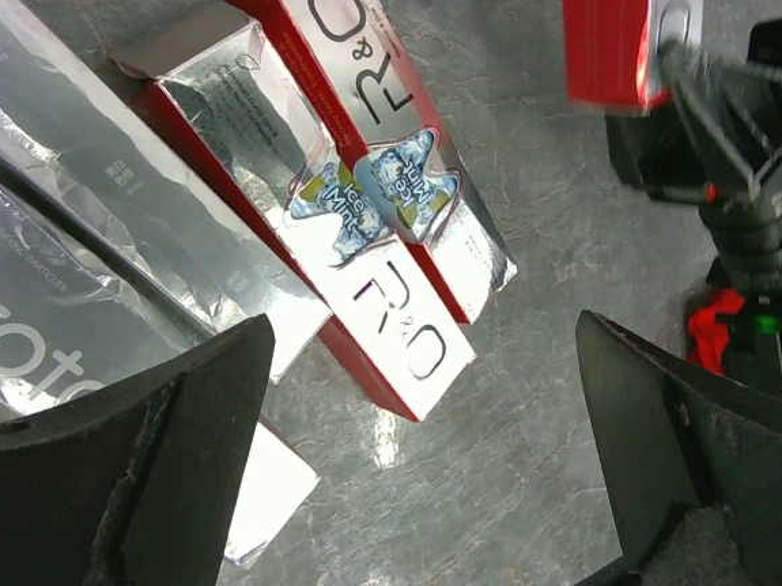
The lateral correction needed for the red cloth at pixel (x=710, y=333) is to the right.
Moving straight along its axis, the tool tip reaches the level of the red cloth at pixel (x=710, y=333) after 185 millimetres.
